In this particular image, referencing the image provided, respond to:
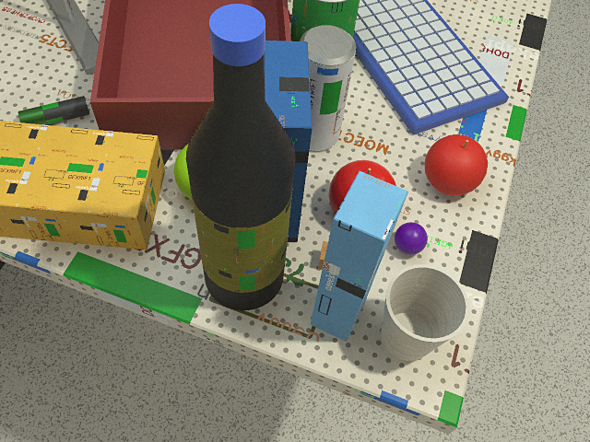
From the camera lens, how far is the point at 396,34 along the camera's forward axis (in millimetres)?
740

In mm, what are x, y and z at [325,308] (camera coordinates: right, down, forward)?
(26, 75, 509)

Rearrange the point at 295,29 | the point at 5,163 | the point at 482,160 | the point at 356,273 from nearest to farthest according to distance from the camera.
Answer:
the point at 356,273 < the point at 5,163 < the point at 482,160 < the point at 295,29

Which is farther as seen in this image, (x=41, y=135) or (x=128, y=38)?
(x=128, y=38)

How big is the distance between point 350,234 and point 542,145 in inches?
50.69

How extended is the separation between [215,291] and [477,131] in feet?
1.176

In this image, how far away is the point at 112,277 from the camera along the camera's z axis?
22.25 inches

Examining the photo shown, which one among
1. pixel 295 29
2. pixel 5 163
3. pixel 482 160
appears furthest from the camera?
pixel 295 29

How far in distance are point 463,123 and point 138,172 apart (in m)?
0.372

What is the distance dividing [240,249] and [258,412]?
2.503 feet

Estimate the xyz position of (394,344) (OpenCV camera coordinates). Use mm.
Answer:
(85, 107, 516)

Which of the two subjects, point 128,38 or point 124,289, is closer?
point 124,289

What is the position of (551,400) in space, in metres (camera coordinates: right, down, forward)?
(0.507, 0.354, 1.182)

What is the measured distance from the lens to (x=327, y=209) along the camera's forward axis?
24.40 inches

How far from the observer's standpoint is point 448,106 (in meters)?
0.682

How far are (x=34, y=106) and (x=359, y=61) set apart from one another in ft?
1.251

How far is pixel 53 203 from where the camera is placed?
1.750ft

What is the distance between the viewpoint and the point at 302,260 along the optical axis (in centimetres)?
58.7

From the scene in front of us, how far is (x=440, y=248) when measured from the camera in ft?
1.980

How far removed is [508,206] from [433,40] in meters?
0.782

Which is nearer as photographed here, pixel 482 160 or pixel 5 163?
pixel 5 163

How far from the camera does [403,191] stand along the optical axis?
16.06 inches

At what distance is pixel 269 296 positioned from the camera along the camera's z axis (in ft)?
1.804
